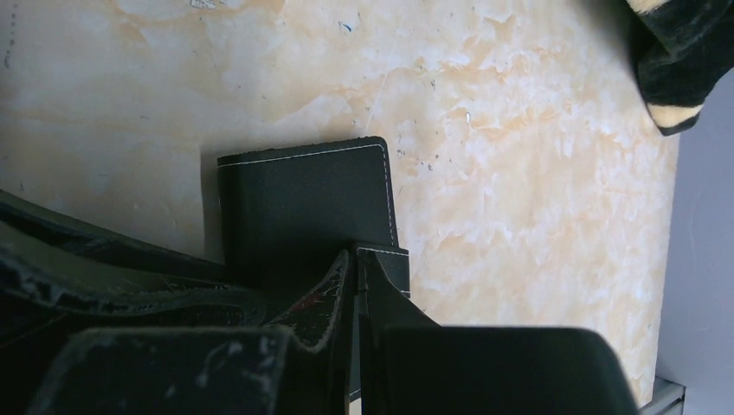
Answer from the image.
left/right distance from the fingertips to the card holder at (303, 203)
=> Left: 20 mm.
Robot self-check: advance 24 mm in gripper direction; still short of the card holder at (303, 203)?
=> Nope.
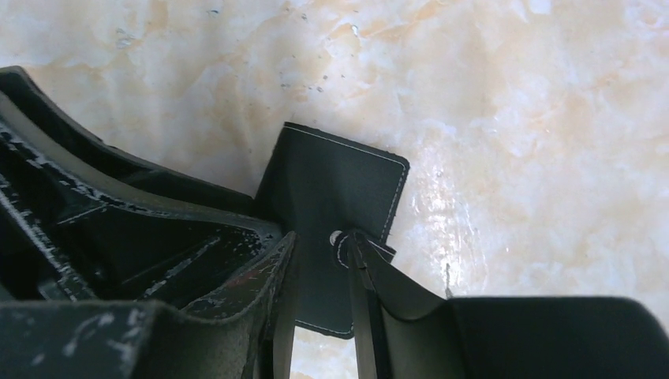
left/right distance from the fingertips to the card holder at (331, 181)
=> Right: 2 mm.
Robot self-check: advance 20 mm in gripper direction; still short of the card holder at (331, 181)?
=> Yep.
